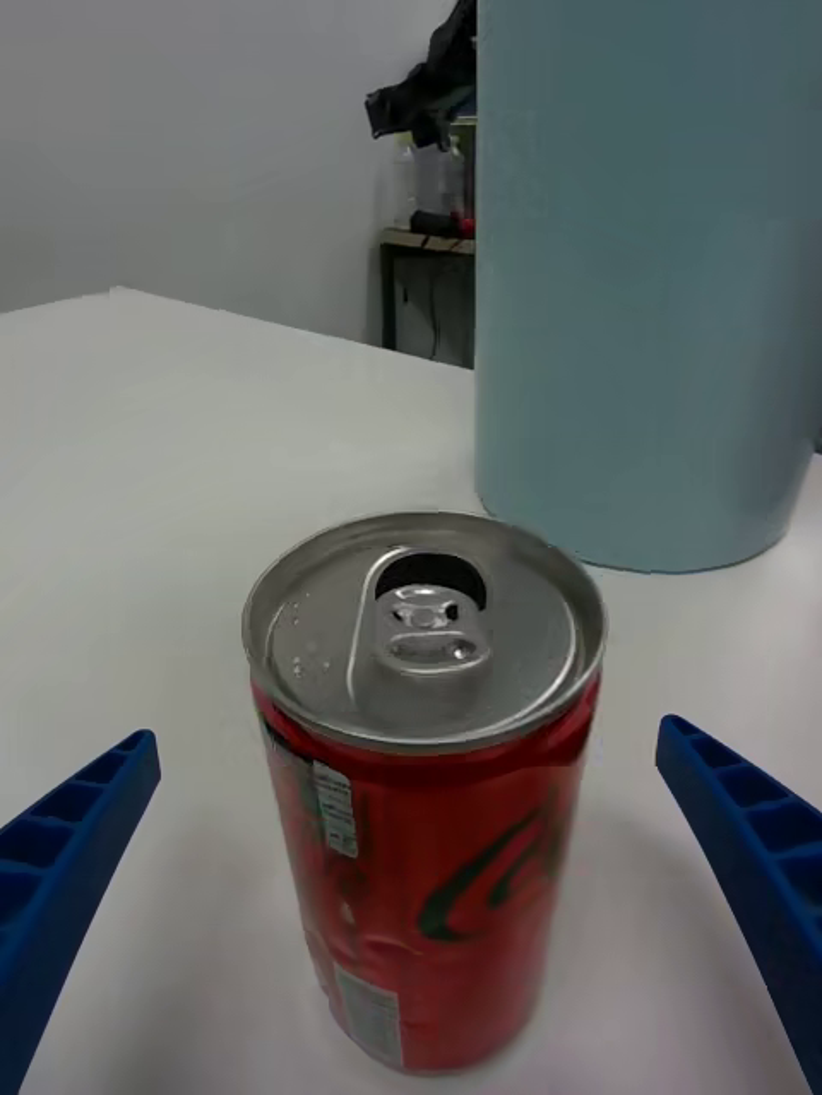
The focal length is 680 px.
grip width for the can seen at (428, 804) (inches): 1.9
